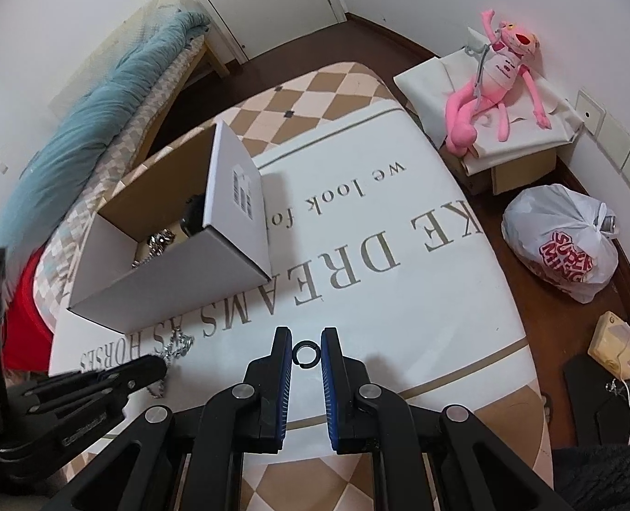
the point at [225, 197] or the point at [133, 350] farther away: the point at [133, 350]
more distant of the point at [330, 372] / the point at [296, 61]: the point at [296, 61]
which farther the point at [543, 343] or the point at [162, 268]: the point at [543, 343]
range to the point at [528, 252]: 44.1 centimeters
